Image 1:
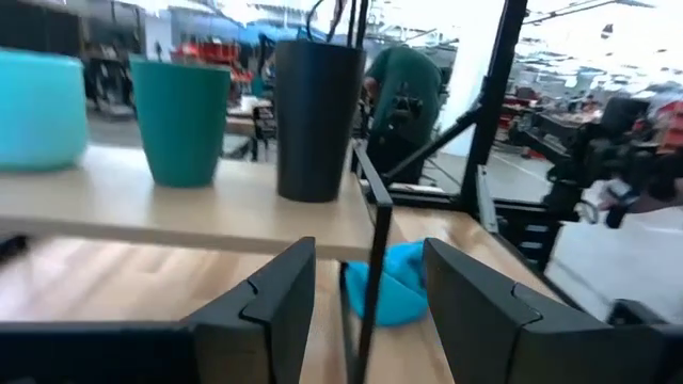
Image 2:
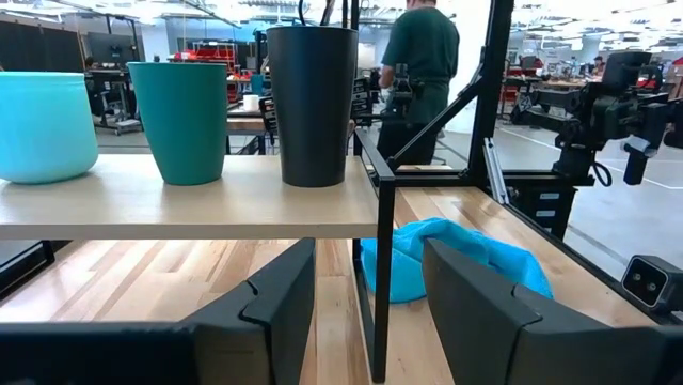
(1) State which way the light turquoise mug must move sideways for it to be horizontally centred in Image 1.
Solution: Right
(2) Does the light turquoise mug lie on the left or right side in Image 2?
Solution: Left
